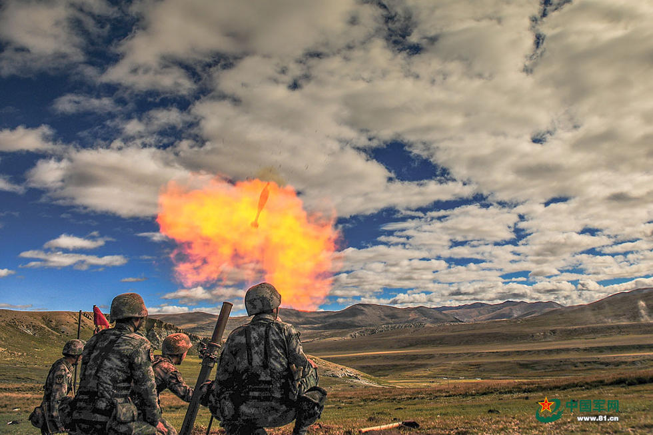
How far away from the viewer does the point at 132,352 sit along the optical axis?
7.34m

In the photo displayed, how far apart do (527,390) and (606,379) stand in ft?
22.4

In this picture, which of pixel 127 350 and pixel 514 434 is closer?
pixel 127 350

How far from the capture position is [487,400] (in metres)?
31.5

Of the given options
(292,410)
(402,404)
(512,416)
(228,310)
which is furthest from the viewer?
(402,404)

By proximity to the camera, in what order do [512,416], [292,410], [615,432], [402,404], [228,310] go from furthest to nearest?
[402,404]
[512,416]
[615,432]
[228,310]
[292,410]

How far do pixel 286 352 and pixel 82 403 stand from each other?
12.3 ft

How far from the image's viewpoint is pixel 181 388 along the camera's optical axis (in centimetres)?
909

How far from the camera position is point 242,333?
747 cm

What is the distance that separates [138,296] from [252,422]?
3.38 metres

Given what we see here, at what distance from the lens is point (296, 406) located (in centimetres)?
716

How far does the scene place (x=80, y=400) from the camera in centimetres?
726

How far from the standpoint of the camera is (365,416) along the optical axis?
1055 inches

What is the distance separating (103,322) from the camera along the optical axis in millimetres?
17125

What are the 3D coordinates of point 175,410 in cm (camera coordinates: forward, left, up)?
(3688, 1367, -1744)

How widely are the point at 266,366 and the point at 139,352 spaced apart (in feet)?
7.73

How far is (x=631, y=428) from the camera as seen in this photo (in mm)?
14539

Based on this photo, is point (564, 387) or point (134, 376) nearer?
point (134, 376)

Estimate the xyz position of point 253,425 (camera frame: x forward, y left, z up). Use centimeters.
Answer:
(706, 126, -360)

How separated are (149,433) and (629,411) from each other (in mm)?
20957

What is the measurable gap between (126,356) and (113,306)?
3.39 ft

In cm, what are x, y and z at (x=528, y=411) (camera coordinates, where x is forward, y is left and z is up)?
(2259, -1122, -1076)

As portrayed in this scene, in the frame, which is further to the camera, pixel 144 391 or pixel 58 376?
pixel 58 376
